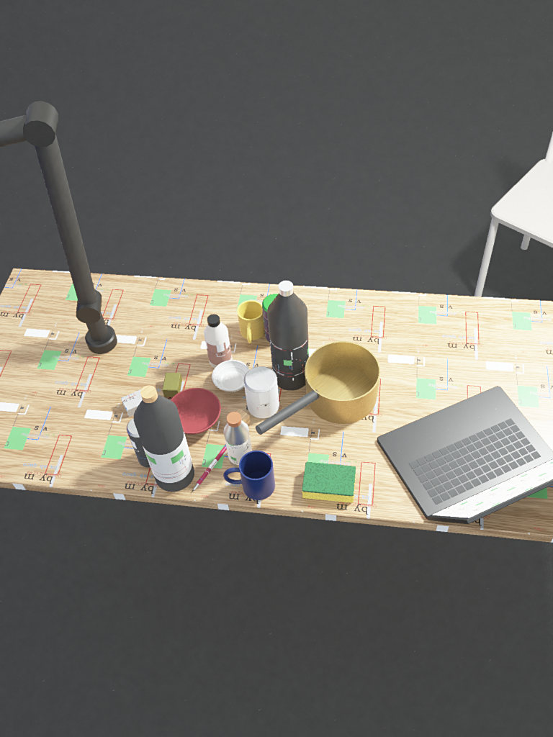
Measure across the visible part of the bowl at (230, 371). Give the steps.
Real size ≈ 8.1 cm
Edges: (225, 391), (234, 360)
Size in the image = √((234 − 225)² + (391 − 360)²) = 32 px
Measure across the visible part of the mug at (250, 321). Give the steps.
Real size ≈ 9.6 cm
Edges: (248, 301), (253, 339)
Size in the image = √((253 − 248)² + (339 − 301)²) = 38 px
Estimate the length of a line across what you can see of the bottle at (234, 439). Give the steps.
Real size ≈ 5.2 cm
Edges: (225, 441), (249, 437)
Size in the image = √((249 − 225)² + (441 − 437)²) = 24 px
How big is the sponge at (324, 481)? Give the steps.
Real size ≈ 10.8 cm
Edges: (303, 479), (354, 484)
Size in the image = √((354 − 303)² + (484 − 479)²) = 51 px
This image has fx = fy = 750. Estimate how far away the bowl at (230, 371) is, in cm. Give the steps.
Distance = focal length × real size ÷ size in the image = 750 × 8.1 ÷ 32 = 189.8 cm
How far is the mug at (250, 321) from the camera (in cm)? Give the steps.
Distance = focal length × real size ÷ size in the image = 750 × 9.6 ÷ 38 = 189.5 cm
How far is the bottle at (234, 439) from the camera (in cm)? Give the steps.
Distance = focal length × real size ÷ size in the image = 750 × 5.2 ÷ 24 = 162.5 cm
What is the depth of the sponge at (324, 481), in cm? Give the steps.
Distance = focal length × real size ÷ size in the image = 750 × 10.8 ÷ 51 = 158.8 cm
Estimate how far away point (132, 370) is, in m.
1.843
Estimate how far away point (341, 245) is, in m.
3.357
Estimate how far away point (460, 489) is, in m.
1.582
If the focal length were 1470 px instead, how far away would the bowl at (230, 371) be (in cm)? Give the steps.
Distance = focal length × real size ÷ size in the image = 1470 × 8.1 ÷ 32 = 372.1 cm
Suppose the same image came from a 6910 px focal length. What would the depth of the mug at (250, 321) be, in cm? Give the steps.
Distance = focal length × real size ÷ size in the image = 6910 × 9.6 ÷ 38 = 1745.7 cm
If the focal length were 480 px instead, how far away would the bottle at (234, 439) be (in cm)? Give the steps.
Distance = focal length × real size ÷ size in the image = 480 × 5.2 ÷ 24 = 104.0 cm
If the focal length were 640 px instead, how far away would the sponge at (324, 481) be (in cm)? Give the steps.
Distance = focal length × real size ÷ size in the image = 640 × 10.8 ÷ 51 = 135.5 cm
